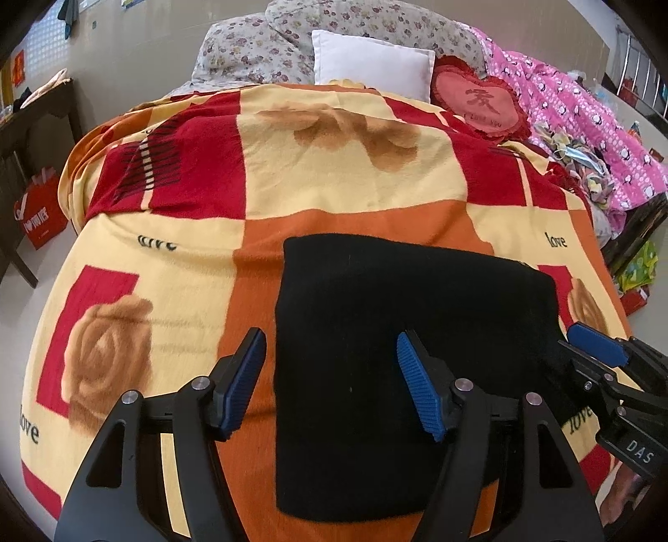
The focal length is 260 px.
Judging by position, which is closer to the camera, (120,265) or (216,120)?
(120,265)

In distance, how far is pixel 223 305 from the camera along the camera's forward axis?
6.97 inches

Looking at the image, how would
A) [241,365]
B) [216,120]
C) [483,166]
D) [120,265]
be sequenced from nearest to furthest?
[241,365]
[120,265]
[216,120]
[483,166]

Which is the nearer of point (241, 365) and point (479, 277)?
point (241, 365)

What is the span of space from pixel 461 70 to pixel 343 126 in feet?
2.786

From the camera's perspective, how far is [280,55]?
1.959ft

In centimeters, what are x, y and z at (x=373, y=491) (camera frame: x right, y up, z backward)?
(2.0, -10.5, -8.9)

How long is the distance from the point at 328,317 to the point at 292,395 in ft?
0.139

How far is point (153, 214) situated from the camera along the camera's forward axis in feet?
0.745

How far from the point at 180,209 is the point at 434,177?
282 millimetres

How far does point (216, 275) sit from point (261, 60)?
0.814 metres

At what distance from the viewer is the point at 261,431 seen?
0.130 meters

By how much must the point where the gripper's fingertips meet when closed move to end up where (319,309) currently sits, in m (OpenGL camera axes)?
(-0.005, 0.017, 0.004)

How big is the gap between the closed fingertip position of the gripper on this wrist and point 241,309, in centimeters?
8.0

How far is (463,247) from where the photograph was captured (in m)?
0.239

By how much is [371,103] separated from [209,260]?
37.2 cm

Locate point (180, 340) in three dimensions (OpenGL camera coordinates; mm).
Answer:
(-107, -48, -157)

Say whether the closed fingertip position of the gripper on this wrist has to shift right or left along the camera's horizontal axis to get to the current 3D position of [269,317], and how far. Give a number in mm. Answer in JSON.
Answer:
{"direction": "left", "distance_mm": 42}

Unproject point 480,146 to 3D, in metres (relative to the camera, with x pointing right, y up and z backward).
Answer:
(0.203, 0.171, -0.276)

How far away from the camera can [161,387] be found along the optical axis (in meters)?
0.133

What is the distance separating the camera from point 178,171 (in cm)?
24.6

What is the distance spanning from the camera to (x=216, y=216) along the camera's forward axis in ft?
0.751

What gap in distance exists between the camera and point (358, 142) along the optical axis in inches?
10.20

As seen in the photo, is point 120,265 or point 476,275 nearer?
point 476,275

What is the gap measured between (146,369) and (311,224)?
0.599ft

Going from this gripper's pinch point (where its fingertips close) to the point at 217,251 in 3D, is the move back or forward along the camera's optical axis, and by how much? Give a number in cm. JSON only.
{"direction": "forward", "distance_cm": 5.8}

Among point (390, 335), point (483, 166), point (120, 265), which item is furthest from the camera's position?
point (483, 166)
